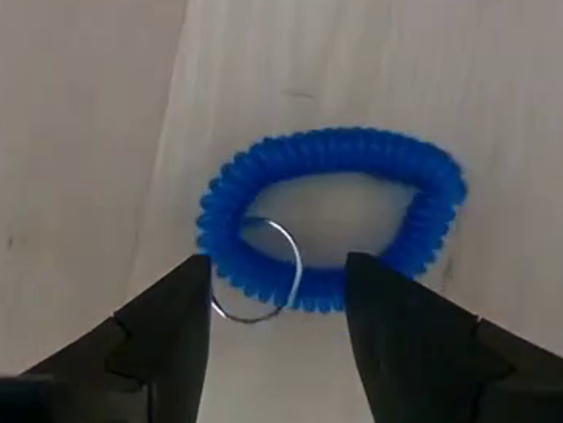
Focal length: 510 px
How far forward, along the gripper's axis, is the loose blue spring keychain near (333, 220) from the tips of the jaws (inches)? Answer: 0.5 inches
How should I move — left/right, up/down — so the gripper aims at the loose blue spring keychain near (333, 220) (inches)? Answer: 0.5 inches right; 0.3 inches up
